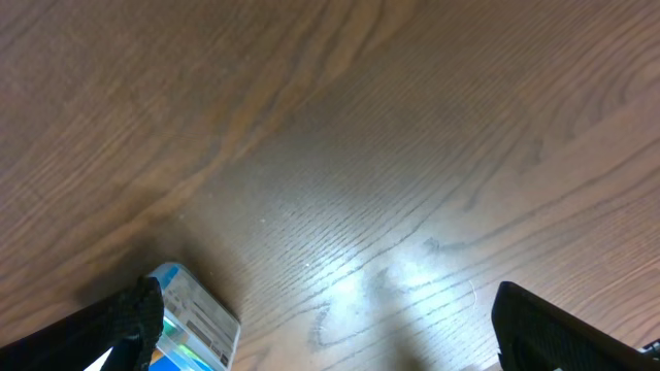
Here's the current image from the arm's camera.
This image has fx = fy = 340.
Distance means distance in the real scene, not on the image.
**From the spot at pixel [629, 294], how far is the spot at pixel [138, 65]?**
53.9 cm

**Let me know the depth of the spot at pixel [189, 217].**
33.0 cm

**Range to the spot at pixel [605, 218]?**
33.0 cm

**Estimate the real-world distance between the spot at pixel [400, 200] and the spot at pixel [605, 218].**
20.7 cm

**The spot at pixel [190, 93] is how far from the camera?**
29.5 cm

